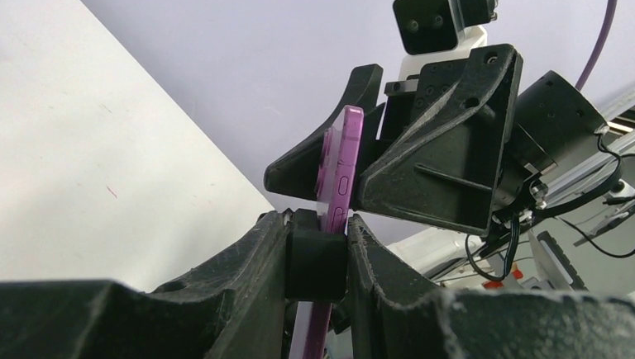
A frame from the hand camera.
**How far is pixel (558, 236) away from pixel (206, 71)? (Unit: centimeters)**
76.5 cm

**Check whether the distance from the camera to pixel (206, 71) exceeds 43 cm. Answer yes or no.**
Yes

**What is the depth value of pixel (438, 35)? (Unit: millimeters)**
235 mm

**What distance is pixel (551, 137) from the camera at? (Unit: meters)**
0.238 m

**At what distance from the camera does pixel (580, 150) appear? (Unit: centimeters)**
24.1 cm

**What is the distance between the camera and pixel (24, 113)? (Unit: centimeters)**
36.3 cm

